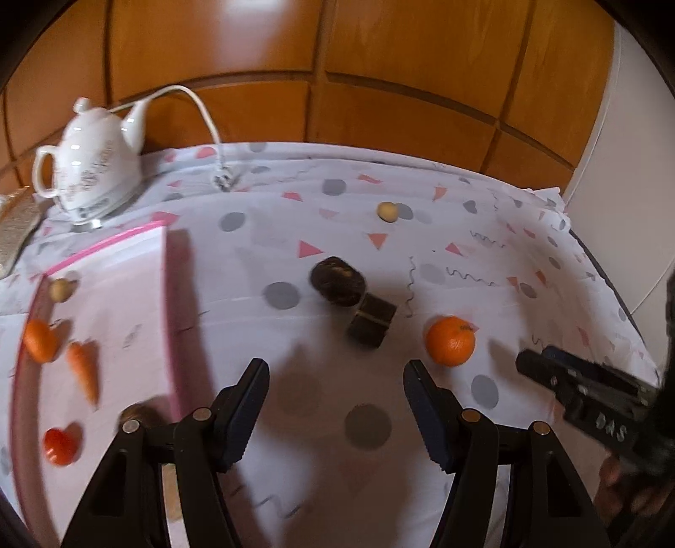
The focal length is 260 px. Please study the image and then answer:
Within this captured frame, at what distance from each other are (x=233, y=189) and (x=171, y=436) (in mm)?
327

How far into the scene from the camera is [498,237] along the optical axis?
348 millimetres

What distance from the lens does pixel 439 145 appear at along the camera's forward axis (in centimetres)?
42.3

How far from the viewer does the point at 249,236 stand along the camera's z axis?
0.249m

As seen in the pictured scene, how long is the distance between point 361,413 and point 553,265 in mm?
433

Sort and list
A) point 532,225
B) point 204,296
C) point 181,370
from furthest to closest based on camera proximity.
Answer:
point 532,225, point 204,296, point 181,370

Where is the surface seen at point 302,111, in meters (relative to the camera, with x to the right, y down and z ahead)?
(-0.055, -0.302, 0.352)

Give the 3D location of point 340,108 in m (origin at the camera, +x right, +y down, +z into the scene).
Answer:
(0.009, -0.313, 0.358)

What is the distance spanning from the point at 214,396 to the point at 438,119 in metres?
0.535

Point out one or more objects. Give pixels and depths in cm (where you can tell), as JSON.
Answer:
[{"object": "white patterned kettle", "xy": [93, 168]}, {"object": "carrot", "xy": [84, 372]}, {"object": "pink-rimmed tray", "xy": [144, 316], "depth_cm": 17.2}, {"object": "small tan ball", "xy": [386, 211], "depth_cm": 30.4}, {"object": "tomato", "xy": [60, 446]}]

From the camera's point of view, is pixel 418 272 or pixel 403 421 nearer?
pixel 403 421

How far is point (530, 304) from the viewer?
0.257 meters

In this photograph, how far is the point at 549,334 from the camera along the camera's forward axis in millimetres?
229

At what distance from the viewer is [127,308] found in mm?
173

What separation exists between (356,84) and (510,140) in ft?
1.204

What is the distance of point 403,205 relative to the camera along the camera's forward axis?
0.341m

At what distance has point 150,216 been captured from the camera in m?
0.238
